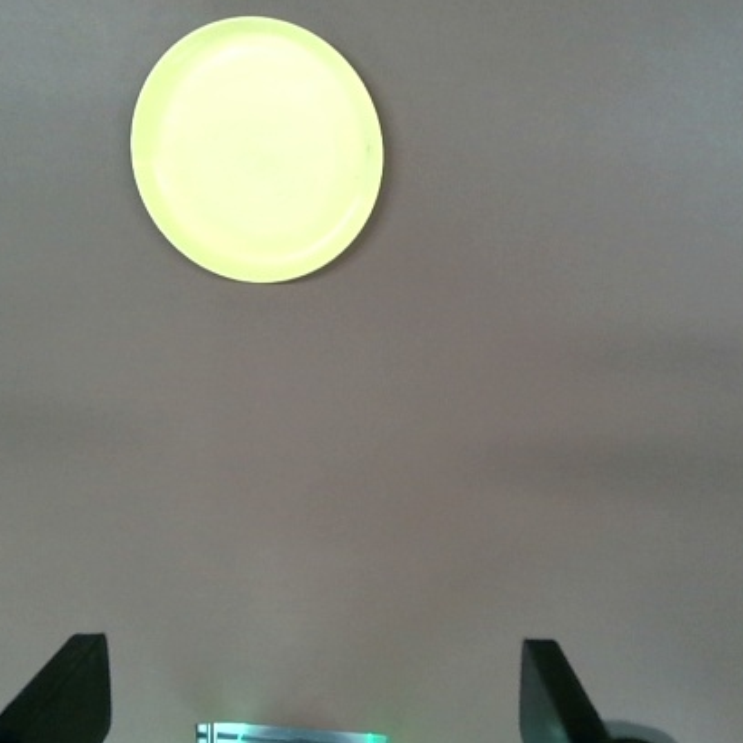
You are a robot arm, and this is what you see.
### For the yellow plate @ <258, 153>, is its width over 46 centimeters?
no

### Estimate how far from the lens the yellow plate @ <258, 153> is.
0.522 meters

